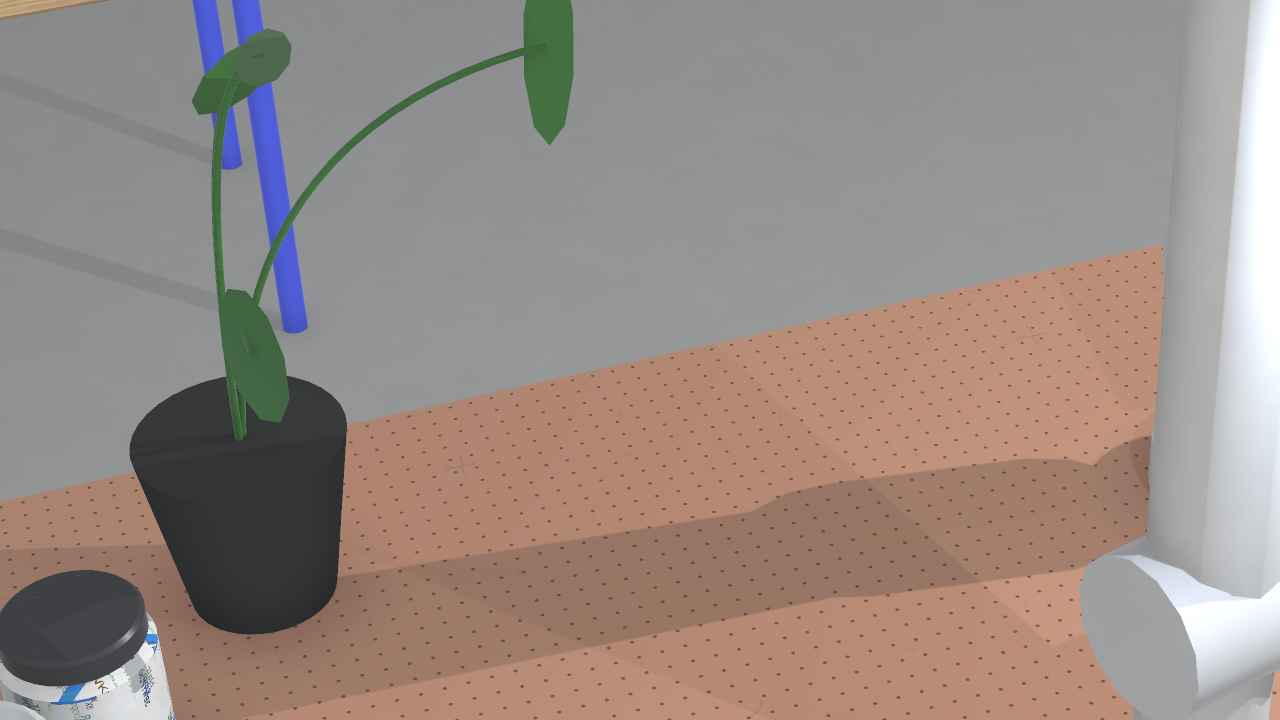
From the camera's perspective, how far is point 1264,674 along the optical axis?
42.54 inches

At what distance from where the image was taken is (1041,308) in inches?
60.70

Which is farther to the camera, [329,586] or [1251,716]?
[329,586]

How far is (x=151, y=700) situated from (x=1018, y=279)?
627 millimetres

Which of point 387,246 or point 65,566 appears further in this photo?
point 387,246

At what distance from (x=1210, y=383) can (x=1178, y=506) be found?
0.215 feet

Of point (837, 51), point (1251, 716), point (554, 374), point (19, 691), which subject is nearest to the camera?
point (1251, 716)

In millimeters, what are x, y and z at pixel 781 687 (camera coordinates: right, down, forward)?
(71, 164, 1275)

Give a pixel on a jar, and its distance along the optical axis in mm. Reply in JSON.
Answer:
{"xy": [83, 650], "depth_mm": 1173}

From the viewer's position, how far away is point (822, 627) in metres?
1.311

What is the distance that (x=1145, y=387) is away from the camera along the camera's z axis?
1.470 m

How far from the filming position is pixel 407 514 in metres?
1.406

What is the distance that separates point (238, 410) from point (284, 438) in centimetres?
2.9

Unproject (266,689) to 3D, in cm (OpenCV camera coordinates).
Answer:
(-19.0, 16.7, 129.3)

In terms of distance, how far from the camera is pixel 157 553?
1389 millimetres

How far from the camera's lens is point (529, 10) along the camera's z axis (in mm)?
1266

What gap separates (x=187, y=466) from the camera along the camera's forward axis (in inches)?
50.57

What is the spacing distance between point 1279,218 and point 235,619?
610 millimetres
